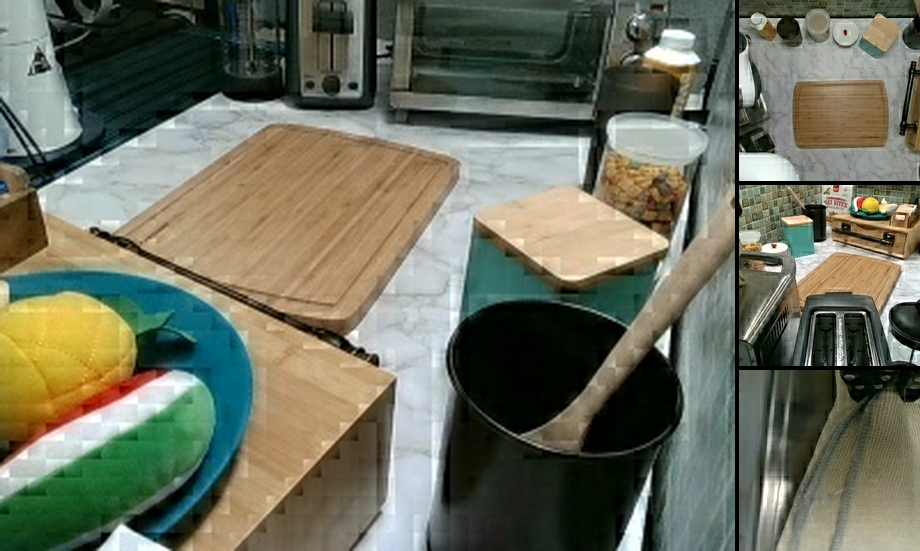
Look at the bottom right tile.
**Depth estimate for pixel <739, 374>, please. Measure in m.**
Close to 0.200 meters.

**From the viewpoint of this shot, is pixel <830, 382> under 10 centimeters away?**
nope

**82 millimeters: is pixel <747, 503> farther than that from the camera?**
yep

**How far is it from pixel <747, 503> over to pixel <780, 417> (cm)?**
About 6.3 centimeters apart.

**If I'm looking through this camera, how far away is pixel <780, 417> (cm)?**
That's 19.5 centimeters.

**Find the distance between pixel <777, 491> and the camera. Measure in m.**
The camera is 0.192 meters from pixel <777, 491>.

